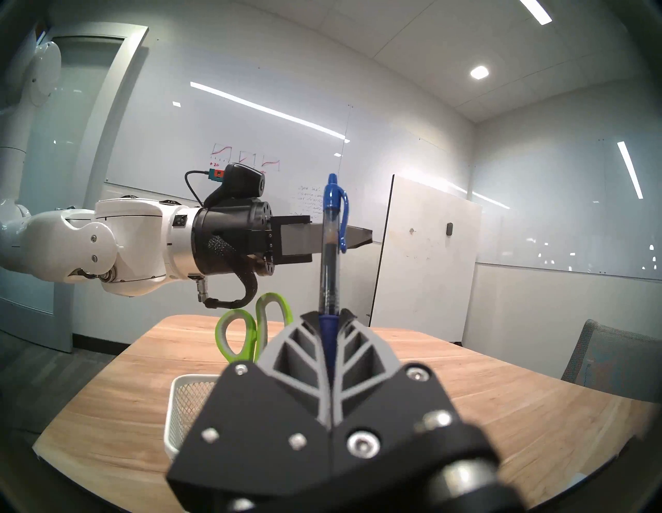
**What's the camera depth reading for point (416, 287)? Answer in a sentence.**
The estimated depth of point (416, 287) from the camera is 2.29 m.

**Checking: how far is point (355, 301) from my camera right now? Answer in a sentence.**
From the look of it, point (355, 301) is 2.37 m from the camera.

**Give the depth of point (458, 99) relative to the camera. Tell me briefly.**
The distance from the camera to point (458, 99) is 2.62 m.

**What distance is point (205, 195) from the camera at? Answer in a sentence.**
In this image, the depth of point (205, 195) is roughly 1.82 m.

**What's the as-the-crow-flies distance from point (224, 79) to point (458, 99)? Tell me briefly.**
Straight-line distance, point (224, 79) to point (458, 99): 2.47 m.

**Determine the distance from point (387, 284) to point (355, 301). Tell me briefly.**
distance from point (387, 284) to point (355, 301) is roughly 0.37 m

